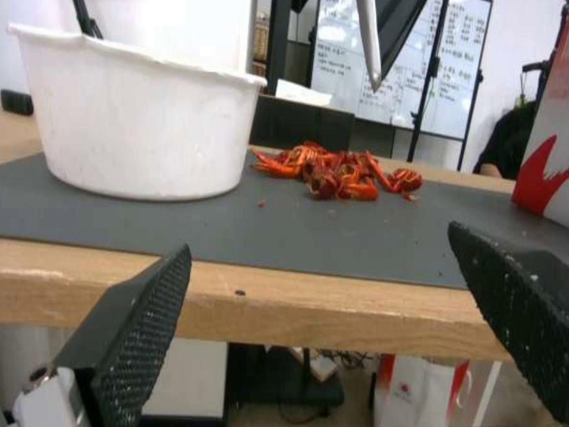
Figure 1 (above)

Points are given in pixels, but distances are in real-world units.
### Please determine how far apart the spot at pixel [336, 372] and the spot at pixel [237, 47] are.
Approx. 95.3 cm

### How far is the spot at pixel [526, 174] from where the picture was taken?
Approx. 51.5 cm

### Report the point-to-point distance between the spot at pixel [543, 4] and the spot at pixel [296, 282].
Approx. 351.3 cm

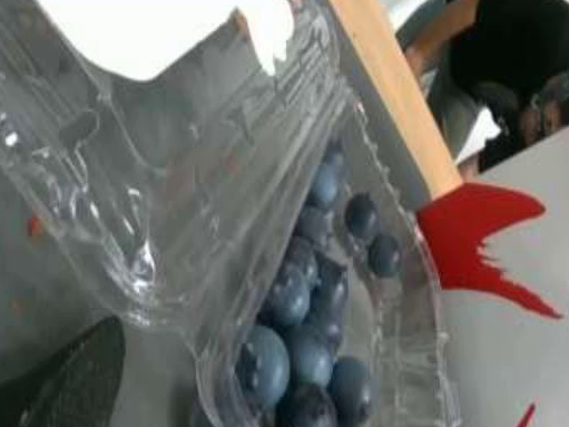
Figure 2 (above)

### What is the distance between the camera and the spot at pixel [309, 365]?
Approx. 16.7 cm

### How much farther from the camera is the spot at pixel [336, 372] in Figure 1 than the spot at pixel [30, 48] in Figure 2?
106.9 cm

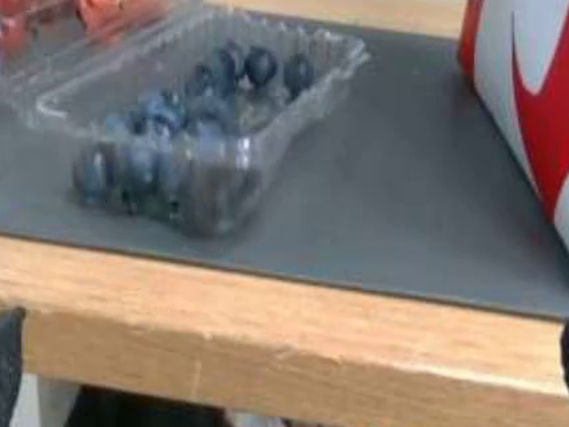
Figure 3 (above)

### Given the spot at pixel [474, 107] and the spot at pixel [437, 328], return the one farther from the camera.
The spot at pixel [474, 107]

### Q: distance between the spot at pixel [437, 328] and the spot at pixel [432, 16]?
Approx. 52.3 cm

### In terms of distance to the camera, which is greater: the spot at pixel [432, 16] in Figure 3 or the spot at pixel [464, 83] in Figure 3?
The spot at pixel [432, 16] in Figure 3

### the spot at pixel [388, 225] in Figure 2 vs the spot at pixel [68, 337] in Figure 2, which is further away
The spot at pixel [388, 225] in Figure 2

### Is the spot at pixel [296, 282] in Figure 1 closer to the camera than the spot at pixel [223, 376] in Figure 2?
No

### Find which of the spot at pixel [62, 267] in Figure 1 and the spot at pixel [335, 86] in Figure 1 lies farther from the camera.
The spot at pixel [335, 86] in Figure 1

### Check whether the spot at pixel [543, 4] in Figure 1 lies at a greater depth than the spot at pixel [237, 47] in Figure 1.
Yes

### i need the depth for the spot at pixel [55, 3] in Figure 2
Approx. 11.6 cm

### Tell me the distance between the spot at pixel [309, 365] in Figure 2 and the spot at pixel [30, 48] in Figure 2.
Approx. 10.1 cm

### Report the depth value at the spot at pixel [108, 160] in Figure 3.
Approx. 25.8 cm

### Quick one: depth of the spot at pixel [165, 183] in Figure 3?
Approx. 25.6 cm

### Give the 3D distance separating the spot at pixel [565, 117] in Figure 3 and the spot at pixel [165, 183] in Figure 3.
Approx. 16.6 cm

